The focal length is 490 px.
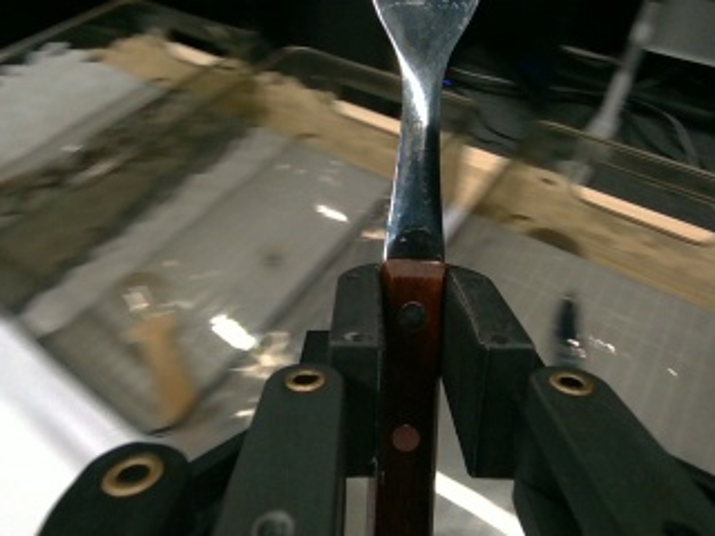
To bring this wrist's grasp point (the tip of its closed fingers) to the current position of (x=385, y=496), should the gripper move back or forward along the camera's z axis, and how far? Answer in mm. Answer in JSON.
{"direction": "back", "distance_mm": 27}

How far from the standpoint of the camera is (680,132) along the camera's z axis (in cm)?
146.6

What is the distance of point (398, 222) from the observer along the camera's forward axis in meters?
0.091

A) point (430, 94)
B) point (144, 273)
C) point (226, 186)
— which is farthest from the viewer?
point (226, 186)

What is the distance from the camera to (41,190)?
1.227 feet

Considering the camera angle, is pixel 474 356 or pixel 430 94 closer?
pixel 474 356

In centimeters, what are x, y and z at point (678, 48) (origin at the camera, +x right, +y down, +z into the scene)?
(86.0, -59.1, 128.5)

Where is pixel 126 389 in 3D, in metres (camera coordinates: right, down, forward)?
(-0.127, 0.067, 0.267)

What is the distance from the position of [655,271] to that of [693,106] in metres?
1.605

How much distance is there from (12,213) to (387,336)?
382 millimetres

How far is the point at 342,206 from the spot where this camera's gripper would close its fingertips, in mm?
248

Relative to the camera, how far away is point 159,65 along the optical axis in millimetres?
470

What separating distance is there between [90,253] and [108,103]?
195mm

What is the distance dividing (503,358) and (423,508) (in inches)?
1.39

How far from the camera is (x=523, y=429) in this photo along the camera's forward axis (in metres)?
0.068

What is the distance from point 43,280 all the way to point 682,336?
0.397 m

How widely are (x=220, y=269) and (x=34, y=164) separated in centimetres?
21.3

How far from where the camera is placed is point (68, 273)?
0.323 metres

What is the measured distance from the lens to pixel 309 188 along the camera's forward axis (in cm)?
36.8

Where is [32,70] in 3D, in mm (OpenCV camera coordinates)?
(-262, -159, 390)

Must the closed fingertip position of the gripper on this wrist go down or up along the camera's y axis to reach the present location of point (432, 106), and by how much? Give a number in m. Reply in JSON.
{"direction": "up", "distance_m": 0.040}

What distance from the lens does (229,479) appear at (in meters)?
0.064

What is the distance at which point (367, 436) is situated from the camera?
0.070 m

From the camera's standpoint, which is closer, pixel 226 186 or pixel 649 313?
pixel 649 313

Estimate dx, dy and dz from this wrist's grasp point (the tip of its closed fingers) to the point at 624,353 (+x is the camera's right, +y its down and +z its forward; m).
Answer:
(0.140, 0.042, 0.157)

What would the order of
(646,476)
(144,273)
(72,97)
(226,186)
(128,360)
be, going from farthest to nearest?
(72,97) > (226,186) > (144,273) > (128,360) > (646,476)

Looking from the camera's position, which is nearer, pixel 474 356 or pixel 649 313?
pixel 474 356
